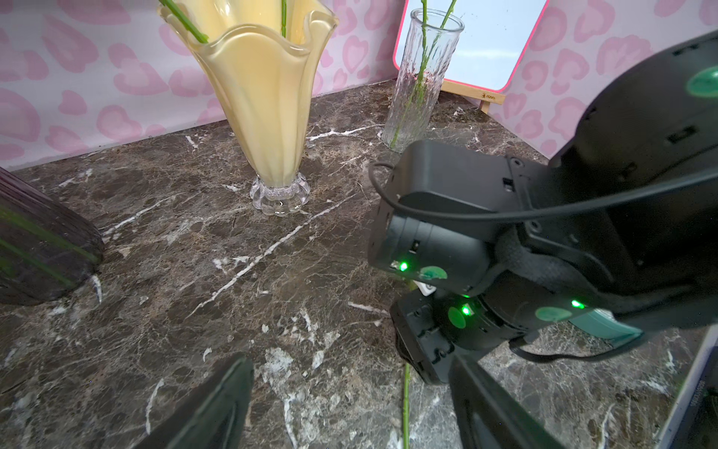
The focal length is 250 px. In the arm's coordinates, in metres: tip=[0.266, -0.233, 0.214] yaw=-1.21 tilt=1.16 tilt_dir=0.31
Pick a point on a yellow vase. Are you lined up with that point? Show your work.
Yellow vase: at (264, 116)
Where the gripper would land if lowered straight down: (330, 413)
Error right in the image ≈ -0.083 m
Error up in the image ≈ 0.216 m
Image right, in the arm's axes = (cos(yaw), sin(yaw)) = (cos(-1.21), sin(-1.21)) = (0.353, -0.936)
Image up, in the arm's axes = (-sin(yaw), cos(yaw)) = (0.936, 0.353)
Move = error right × image right + error up × image up = -0.083 × (0.353, -0.936) + 0.216 × (0.936, 0.353) = (0.173, 0.154) m
New position = tip + move = (0.266, -0.233) + (0.173, 0.154) = (0.439, -0.079) m
Distance to move = √(0.173² + 0.154²) = 0.232 m
Lined up (within 0.02 m)? 0.232 ≥ 0.02, so no
